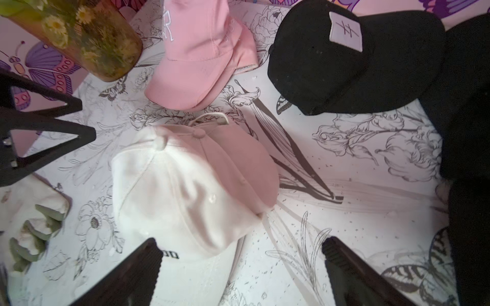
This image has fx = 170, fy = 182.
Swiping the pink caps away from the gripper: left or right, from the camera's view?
left
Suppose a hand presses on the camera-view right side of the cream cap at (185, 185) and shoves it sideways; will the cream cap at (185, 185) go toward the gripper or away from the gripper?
away from the gripper
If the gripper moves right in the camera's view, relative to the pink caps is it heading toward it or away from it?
away from it
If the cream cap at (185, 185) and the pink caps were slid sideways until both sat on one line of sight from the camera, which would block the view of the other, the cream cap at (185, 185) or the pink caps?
the cream cap
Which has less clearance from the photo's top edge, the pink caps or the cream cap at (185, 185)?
the pink caps
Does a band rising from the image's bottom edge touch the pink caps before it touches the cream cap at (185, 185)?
no
